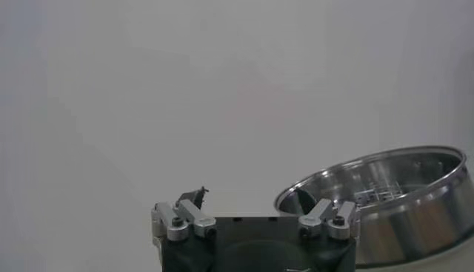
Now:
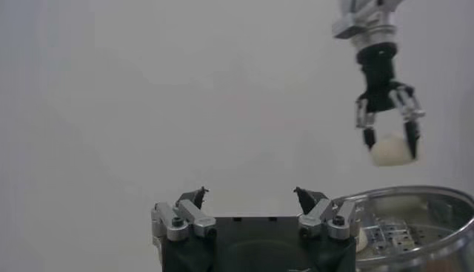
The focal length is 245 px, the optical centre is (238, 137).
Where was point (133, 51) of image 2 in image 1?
[126, 32]
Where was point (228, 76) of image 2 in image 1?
[222, 53]
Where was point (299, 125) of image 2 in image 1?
[295, 98]
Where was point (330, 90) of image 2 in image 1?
[325, 62]
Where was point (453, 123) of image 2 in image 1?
[448, 90]
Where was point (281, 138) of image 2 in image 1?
[278, 112]
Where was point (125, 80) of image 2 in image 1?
[120, 61]
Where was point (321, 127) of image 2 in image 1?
[317, 100]
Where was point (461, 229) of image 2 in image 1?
[445, 177]
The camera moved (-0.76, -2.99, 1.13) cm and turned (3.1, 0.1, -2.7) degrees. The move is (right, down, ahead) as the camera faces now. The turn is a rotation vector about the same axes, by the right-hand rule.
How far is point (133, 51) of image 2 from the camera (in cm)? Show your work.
In image 1: (126, 32)
Lens distortion: small
With the camera's turn undone = (126, 32) rotated by (-3.1, -0.1, 2.7) degrees = (133, 42)
Parallax in y = 42 - 51 = -9 px, too small to triangulate
Depth by eye ≈ 64.3 cm
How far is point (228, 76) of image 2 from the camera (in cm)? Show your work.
In image 1: (222, 53)
Lens distortion: small
With the camera's turn undone = (222, 53) rotated by (-3.1, -0.1, 2.7) degrees = (225, 67)
Parallax in y = 67 - 76 = -9 px, too small to triangulate
Depth by eye ≈ 66.6 cm
